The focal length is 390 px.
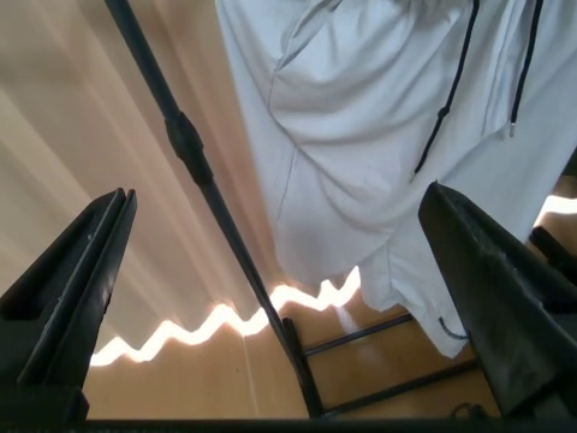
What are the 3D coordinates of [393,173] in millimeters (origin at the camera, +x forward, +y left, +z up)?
(535, -137, 56)

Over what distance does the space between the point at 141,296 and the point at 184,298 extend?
0.432 ft

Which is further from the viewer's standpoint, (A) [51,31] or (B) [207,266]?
(B) [207,266]

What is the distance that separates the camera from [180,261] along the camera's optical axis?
1.031m

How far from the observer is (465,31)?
1.173 ft

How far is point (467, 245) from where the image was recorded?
0.131 m

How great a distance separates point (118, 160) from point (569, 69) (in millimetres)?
695

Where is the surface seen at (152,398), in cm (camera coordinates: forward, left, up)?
(113.5, 41.2, -55.0)

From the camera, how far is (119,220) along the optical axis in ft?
0.420

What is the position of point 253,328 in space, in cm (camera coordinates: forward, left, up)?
(121.8, 11.4, -35.3)

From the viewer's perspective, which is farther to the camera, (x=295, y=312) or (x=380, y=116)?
(x=295, y=312)

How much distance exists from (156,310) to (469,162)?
98.8 centimetres

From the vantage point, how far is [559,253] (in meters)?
1.105

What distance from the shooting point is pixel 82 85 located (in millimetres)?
625

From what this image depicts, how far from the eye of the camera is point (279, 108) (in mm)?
528

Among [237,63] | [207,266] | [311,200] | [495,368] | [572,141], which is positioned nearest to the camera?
[495,368]

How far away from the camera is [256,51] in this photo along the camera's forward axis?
474 mm

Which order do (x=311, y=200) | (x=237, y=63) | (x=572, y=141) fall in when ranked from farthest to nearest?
(x=311, y=200) > (x=237, y=63) > (x=572, y=141)

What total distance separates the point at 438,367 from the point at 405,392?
10.3cm

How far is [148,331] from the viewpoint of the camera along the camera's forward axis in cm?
123.6

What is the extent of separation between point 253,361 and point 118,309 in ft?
1.396

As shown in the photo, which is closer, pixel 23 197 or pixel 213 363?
pixel 23 197
